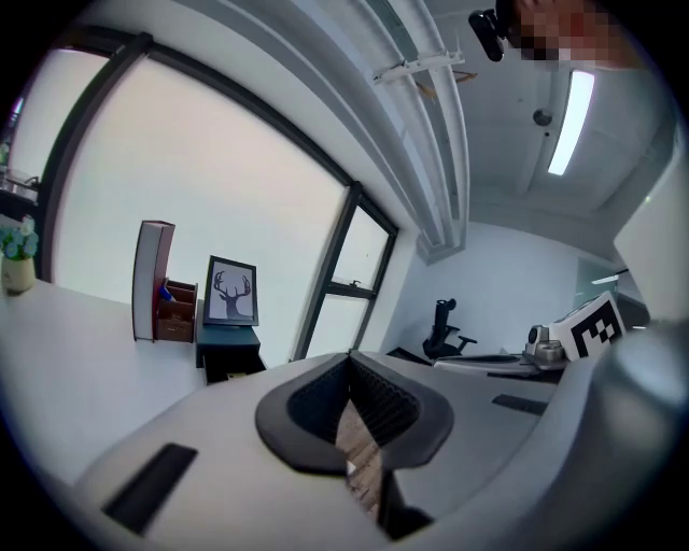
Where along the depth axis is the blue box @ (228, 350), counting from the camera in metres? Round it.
0.3 metres
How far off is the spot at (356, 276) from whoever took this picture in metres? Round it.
1.7 metres
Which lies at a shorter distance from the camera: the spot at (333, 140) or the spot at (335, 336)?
the spot at (333, 140)
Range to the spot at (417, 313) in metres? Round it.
2.5 metres
